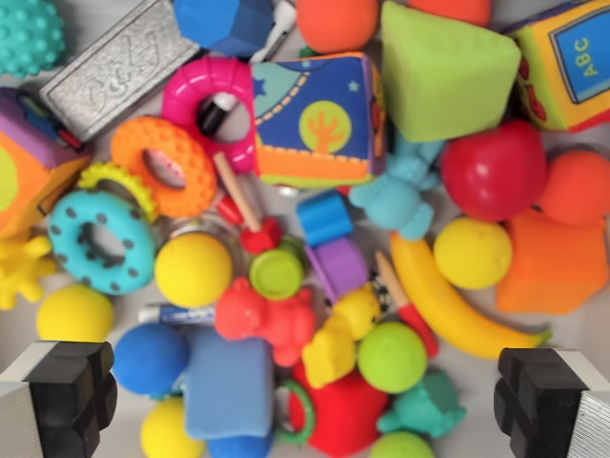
What's the z-distance of the green foam wedge at (x=446, y=69) from the camera? I need it in cm.
Answer: 31 cm
Of the patterned fabric cube at (x=319, y=119) and the yellow banana at (x=443, y=301), which has the smaller depth?
Answer: the patterned fabric cube
Could you estimate how far the bin at (x=572, y=329) is from the camera? I need it in cm.
Answer: 47 cm
In this picture, how far from the camera is the surface at (x=310, y=43)? I need it in cm.
Answer: 36 cm
I'm trying to figure out if the surface at (x=288, y=103) or the surface at (x=460, y=326) is closer to the camera. Which?
Answer: the surface at (x=288, y=103)
Please determine whether the surface at (x=344, y=136) is closer to the camera than the surface at (x=152, y=18). (Y/N)
Answer: Y
How far off is the surface at (x=309, y=235) from whoever took this picture? I need it in cm.
Answer: 41 cm
Estimate how far from the lens the surface at (x=362, y=96) is. I need it in cm.
Answer: 31 cm
